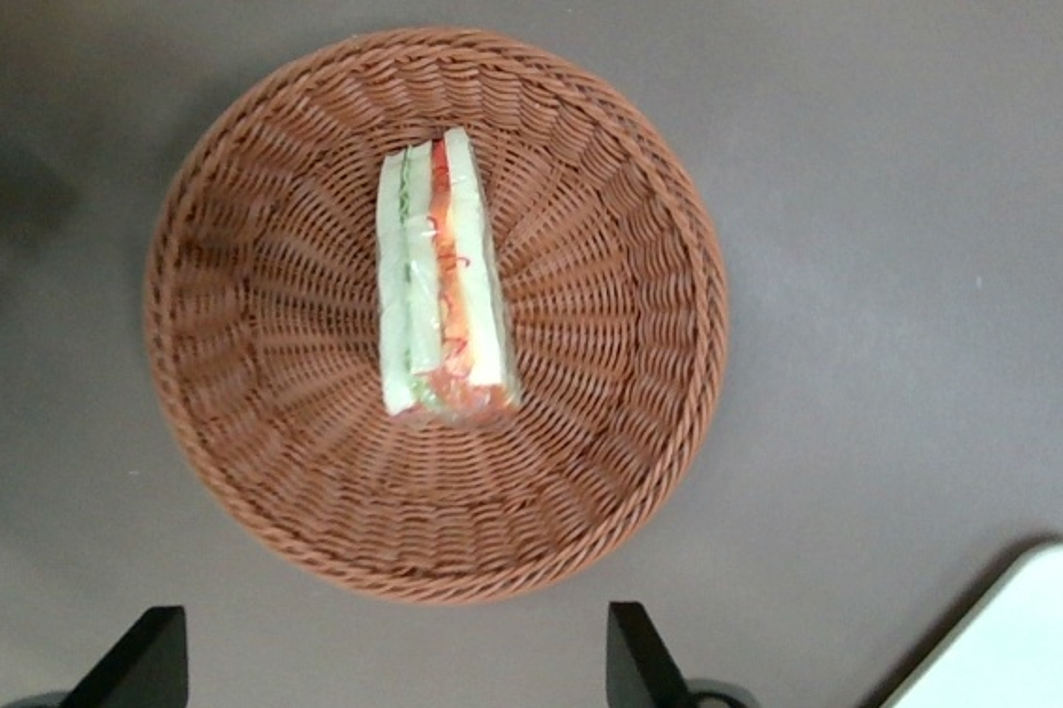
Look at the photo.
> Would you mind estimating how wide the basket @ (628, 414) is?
11.5 in.
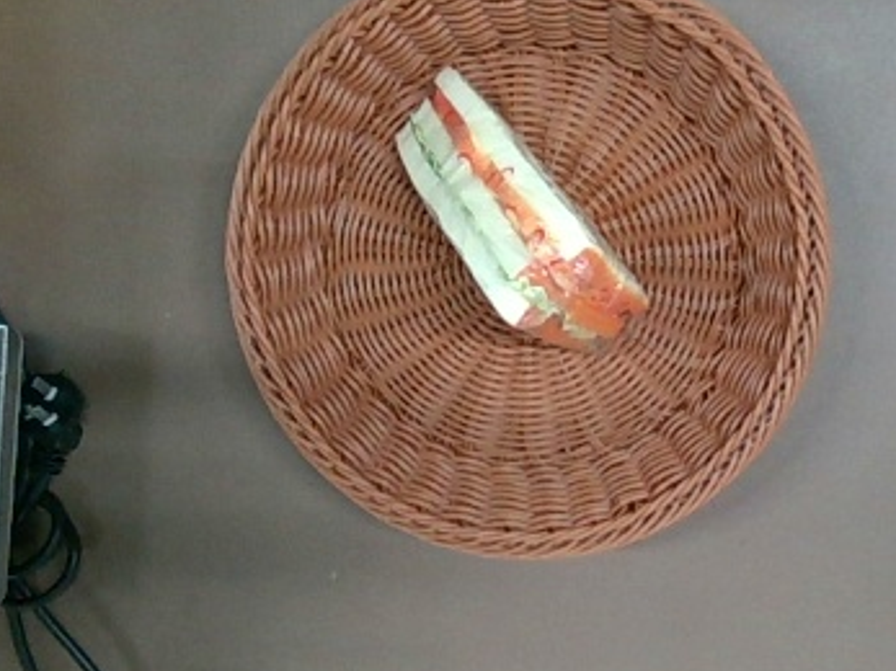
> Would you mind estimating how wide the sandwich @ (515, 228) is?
2.0 in.
